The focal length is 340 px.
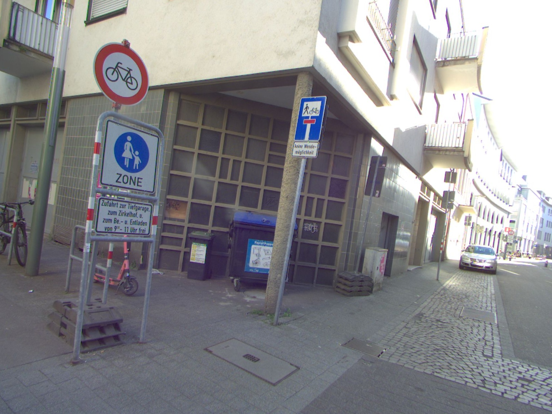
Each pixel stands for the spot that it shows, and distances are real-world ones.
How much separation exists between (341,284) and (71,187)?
23.1 ft

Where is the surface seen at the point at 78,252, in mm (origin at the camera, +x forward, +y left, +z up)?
(7943, 4633, -1022)

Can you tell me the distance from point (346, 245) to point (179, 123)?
4.48 m

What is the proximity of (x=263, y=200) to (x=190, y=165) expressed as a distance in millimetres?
1706

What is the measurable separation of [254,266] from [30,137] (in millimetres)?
9532

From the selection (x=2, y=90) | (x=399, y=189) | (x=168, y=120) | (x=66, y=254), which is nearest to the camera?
(x=168, y=120)

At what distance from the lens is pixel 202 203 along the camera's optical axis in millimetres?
7211

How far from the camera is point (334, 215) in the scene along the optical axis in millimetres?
7835

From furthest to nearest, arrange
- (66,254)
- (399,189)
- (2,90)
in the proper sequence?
1. (2,90)
2. (399,189)
3. (66,254)

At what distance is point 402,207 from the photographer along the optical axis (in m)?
11.2

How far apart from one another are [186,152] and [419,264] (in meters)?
12.6

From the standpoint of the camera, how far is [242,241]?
6228mm

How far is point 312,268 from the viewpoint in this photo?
7.76 metres

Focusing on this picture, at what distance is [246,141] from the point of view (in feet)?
24.2

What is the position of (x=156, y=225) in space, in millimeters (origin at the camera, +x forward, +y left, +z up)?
(3551, 1249, -186)

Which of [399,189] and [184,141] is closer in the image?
[184,141]

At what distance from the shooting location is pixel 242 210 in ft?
24.2

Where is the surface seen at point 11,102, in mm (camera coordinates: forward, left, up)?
(10897, 8431, 3206)

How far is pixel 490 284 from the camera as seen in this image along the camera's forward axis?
43.3ft

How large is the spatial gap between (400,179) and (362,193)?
328 centimetres

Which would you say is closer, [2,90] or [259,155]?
[259,155]

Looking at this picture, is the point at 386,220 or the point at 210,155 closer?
the point at 210,155

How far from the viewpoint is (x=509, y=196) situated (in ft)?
202
